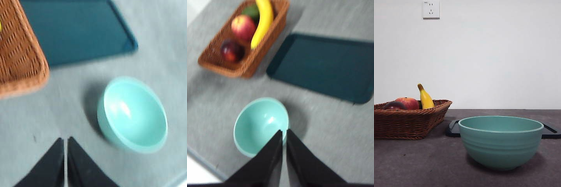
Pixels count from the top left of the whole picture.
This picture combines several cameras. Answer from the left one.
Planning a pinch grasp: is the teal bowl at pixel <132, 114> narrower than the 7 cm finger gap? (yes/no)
no
